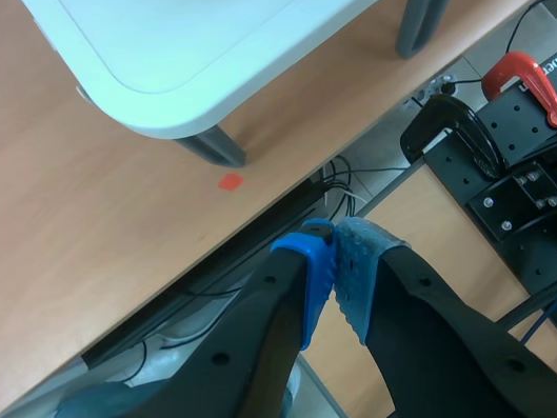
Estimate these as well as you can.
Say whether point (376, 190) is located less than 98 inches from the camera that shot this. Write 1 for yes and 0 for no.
1

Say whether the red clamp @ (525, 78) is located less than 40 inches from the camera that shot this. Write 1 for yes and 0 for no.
1

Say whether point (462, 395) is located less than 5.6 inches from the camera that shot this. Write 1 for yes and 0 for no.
1

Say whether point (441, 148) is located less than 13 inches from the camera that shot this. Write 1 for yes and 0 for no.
0

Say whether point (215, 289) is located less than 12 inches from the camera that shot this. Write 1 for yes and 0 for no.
0

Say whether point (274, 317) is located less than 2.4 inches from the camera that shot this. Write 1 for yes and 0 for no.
0

